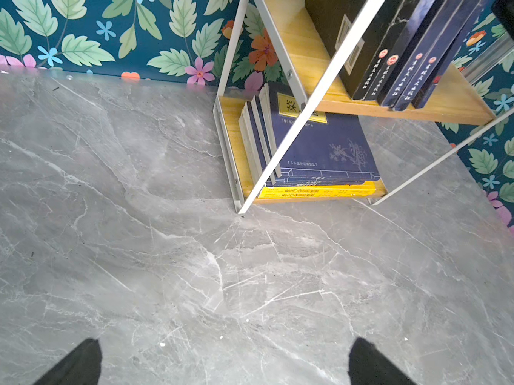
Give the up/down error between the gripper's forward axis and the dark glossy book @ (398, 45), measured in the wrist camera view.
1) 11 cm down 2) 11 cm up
2) 11 cm up
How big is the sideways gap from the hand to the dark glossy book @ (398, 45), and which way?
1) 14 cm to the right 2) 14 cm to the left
1) 14 cm to the right
